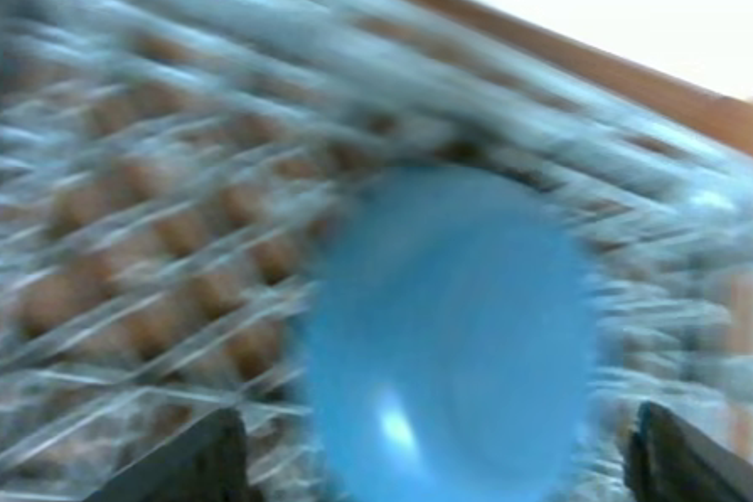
What left-right shift would put the TCP in line with the light blue cup at column 452, row 347? Measure in cm. Reply in plain English. Answer: It's 1.0 centimeters to the right.
For this image, determine the depth of the light blue cup at column 452, row 347. Measure in cm. Reply in plain English. Answer: About 25.6 centimeters.
